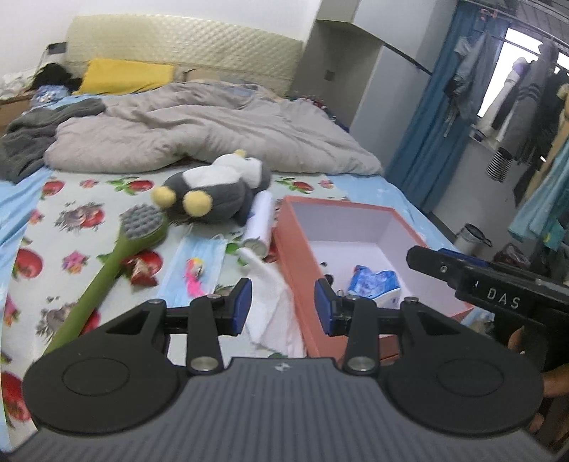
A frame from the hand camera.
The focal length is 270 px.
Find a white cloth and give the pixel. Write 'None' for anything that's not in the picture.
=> (274,302)
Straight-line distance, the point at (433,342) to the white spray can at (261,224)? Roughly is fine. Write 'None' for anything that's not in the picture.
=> 50 cm
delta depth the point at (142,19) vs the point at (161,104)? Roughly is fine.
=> 32 cm
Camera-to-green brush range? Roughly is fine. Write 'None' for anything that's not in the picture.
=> 41 cm
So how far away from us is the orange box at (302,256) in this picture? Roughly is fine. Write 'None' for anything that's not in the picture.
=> 44 cm
